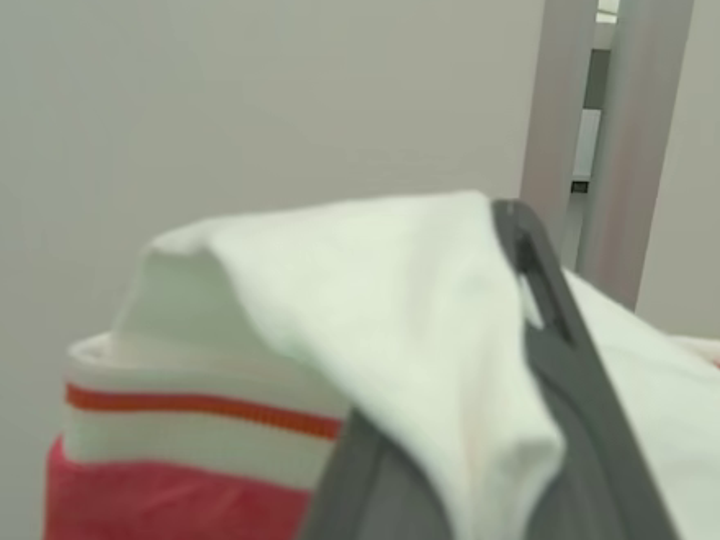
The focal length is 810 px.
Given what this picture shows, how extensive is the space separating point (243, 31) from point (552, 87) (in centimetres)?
16.1

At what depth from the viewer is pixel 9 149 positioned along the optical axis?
0.385 m

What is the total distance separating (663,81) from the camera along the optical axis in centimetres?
41.5

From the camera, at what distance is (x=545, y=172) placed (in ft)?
1.388

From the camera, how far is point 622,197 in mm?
438

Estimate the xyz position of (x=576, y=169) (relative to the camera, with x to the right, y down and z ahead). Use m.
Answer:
(0.122, -0.056, 0.432)

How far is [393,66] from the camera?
1.291 feet

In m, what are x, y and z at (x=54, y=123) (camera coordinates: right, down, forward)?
(-0.141, -0.069, 0.383)

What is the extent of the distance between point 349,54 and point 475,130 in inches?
3.02

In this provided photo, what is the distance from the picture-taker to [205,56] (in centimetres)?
38.1

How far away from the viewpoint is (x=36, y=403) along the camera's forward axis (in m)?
0.435

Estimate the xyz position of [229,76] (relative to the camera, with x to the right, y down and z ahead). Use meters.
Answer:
(-0.062, -0.094, 0.386)

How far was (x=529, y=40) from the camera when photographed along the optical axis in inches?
15.68

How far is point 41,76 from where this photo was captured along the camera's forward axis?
0.375m
